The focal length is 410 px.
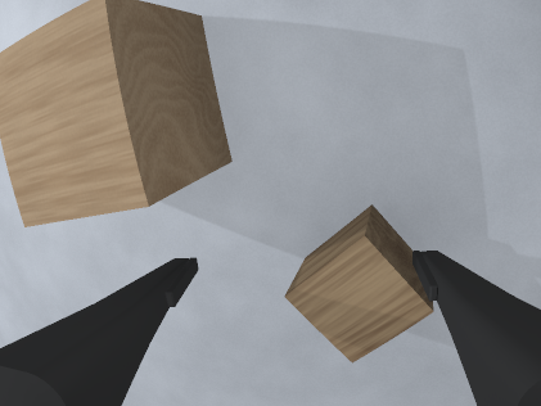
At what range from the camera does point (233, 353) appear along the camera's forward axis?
0.192m

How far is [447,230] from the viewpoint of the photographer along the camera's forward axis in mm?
144

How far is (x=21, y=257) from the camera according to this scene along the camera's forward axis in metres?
0.225

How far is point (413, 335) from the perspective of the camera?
0.161 metres

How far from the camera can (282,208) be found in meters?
0.161

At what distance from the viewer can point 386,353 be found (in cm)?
16.8

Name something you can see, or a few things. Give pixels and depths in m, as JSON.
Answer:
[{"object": "block", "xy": [360, 287], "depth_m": 0.127}, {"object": "cube", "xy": [107, 109], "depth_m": 0.104}]

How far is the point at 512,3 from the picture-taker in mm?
113
